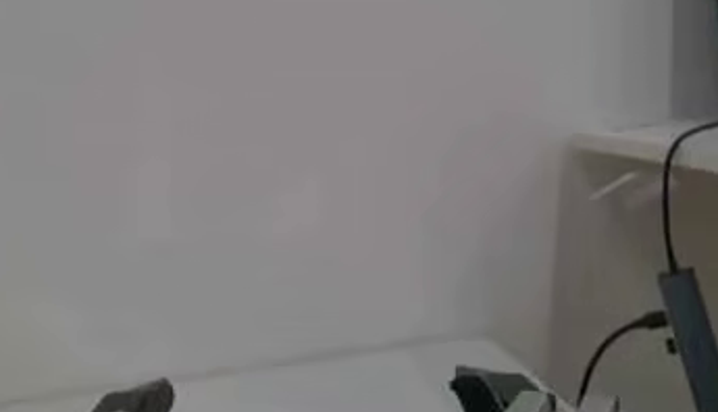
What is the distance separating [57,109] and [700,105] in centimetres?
72.1

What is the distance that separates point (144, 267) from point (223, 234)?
90 mm

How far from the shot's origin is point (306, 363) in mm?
757

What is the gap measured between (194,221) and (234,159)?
7.8 cm

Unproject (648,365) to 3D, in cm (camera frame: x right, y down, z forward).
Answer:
(34.4, 19.2, 86.2)

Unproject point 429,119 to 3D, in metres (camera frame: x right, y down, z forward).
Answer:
(0.074, -0.093, 0.760)

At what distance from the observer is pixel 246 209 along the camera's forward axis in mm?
721

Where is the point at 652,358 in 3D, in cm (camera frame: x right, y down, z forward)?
(34.8, 18.4, 86.0)

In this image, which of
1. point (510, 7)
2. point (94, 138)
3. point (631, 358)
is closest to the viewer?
point (94, 138)

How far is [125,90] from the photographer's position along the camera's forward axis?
66.6cm

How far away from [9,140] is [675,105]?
736 mm

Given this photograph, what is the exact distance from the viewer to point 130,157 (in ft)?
2.224

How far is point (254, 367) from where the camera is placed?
749mm

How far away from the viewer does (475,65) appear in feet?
2.509

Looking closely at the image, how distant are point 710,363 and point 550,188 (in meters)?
0.271

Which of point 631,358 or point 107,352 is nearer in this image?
point 107,352

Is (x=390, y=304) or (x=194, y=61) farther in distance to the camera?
(x=390, y=304)

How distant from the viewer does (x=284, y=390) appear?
690 mm

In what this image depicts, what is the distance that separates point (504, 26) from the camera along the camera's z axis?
0.766 meters

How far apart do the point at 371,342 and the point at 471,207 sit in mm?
190

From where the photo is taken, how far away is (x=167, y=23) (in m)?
0.667

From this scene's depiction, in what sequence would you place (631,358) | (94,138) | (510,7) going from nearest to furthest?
(94,138)
(510,7)
(631,358)

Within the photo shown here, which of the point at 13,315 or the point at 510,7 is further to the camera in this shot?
the point at 510,7
